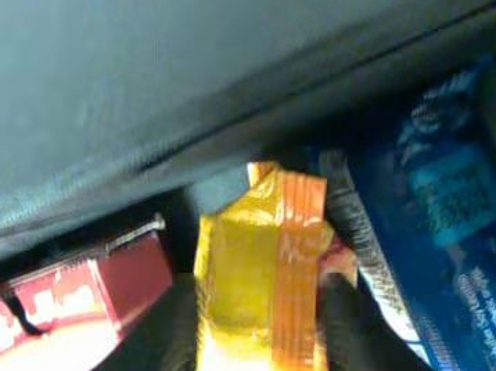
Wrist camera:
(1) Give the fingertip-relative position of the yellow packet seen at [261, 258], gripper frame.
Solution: 0.1cm right, 1.2cm up, 0.2cm forward.
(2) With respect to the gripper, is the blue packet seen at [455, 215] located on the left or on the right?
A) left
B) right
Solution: B
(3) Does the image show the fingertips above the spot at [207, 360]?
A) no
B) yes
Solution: B
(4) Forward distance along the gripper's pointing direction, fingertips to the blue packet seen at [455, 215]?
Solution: 1.1cm.
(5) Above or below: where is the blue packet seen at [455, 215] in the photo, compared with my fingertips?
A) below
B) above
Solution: B
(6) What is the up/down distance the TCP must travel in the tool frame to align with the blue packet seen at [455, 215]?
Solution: 1.6cm up.
